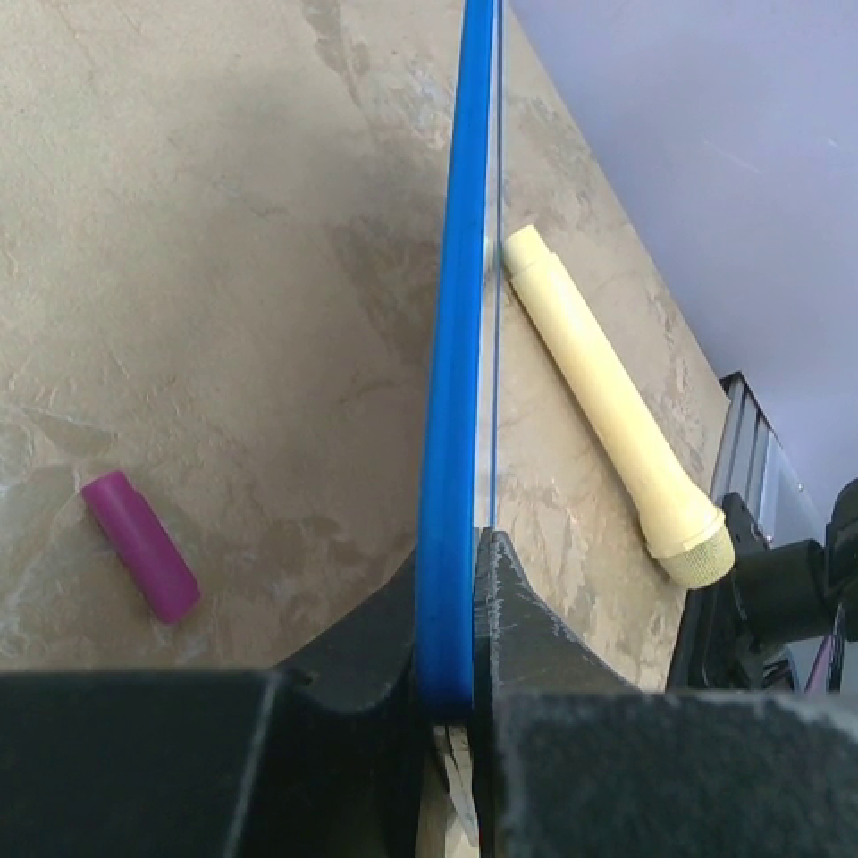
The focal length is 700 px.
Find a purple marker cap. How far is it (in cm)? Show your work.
Location: (122, 510)
Edges: (101, 478), (186, 614)
Apparent span = √((186 - 101)² + (614 - 478)²) = 160 px
Real span ≈ 4.2 cm
Depth = focal length × real span / apparent span = 700 × 4.2 / 160 = 18.4 cm
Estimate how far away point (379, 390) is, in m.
0.284
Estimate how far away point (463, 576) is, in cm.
7.1
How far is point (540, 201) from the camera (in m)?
0.484
